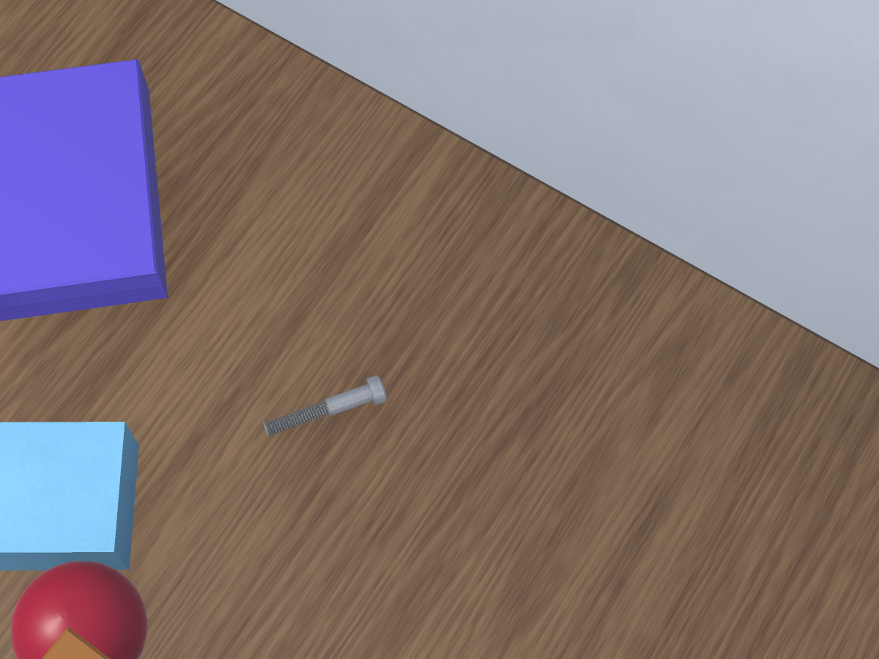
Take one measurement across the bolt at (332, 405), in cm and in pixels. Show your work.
Actual span ≈ 4.1 cm
Endpoints: (266, 431), (383, 387)
Span in the image = √((383 - 266)² + (431 - 387)²) = 125 px
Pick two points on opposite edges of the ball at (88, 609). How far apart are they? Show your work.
Actual span ≈ 3.7 cm
Endpoints: (15, 609), (145, 609)
Span in the image = 145 - 15 = 130 px
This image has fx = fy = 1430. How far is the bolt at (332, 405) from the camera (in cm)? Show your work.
Depth = focal length × actual span / span in the image = 1430 × 4.1 / 125 = 46.9 cm
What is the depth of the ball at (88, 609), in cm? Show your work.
Depth = focal length × actual span / span in the image = 1430 × 3.7 / 130 = 40.7 cm
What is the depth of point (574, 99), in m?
0.921
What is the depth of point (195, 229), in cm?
50.2
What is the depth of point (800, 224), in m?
0.891
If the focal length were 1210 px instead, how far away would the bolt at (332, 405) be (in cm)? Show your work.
Depth = focal length × actual span / span in the image = 1210 × 4.1 / 125 = 39.7 cm
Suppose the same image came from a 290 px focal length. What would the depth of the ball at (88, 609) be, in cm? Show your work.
Depth = focal length × actual span / span in the image = 290 × 3.7 / 130 = 8.3 cm
